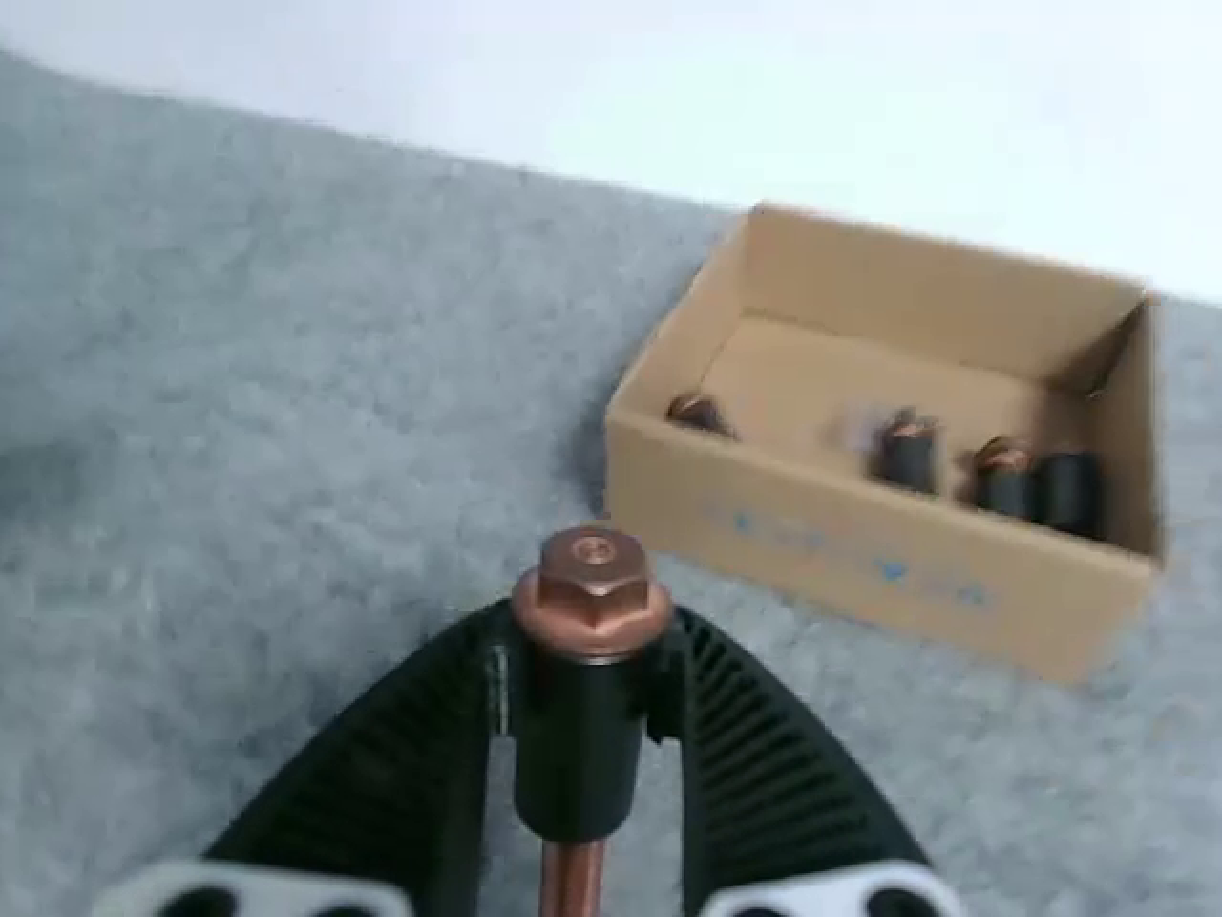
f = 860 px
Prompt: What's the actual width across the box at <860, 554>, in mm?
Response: Best guess: 151 millimetres.

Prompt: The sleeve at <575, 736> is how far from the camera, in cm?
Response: Estimated at 11.7 centimetres.

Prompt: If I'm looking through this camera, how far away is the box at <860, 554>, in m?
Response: Maybe 0.240 metres.

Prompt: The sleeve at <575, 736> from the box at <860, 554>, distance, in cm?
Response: Straight line: 14.2 centimetres.

